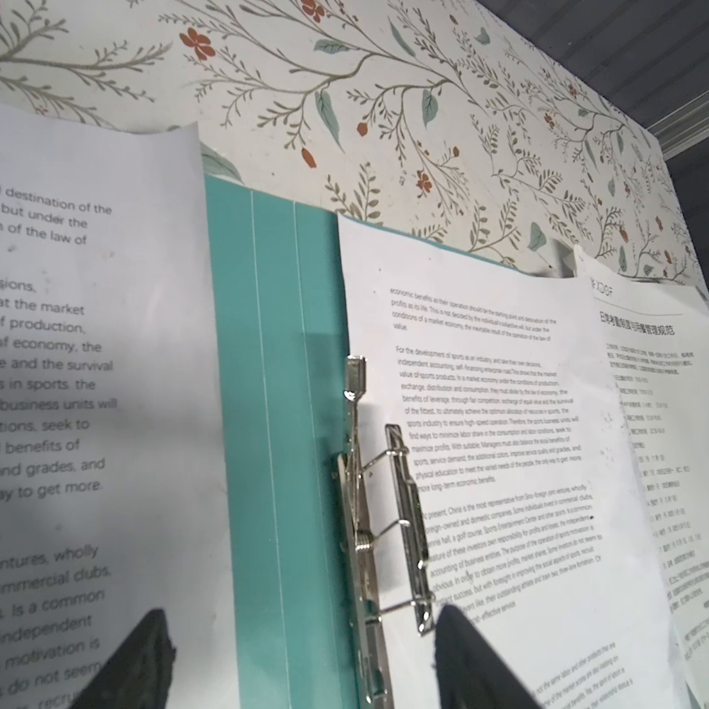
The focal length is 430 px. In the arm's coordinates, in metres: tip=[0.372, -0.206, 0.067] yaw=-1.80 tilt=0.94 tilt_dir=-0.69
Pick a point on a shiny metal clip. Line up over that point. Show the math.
Shiny metal clip: at (375, 666)
Where the gripper would land: (217, 612)
Error right in the picture ~ 0.061 m
Error up in the picture ~ -0.020 m
Picture right, in the arm's axes = (cos(yaw), sin(yaw)) = (cos(-1.80), sin(-1.80)) = (-0.227, -0.974)
Picture up, in the arm's axes = (-sin(yaw), cos(yaw)) = (0.974, -0.227)
Move = error right * picture right + error up * picture up = 0.061 * (-0.227, -0.974) + (-0.020) * (0.974, -0.227) = (-0.033, -0.055) m
Goal = tip + move = (0.372, -0.206) + (-0.033, -0.055) = (0.339, -0.261) m
Length of the move = sqrt((-0.033)**2 + (-0.055)**2) = 0.064 m
Lined up before moving (within 0.02 m)? 0.064 >= 0.02, so no
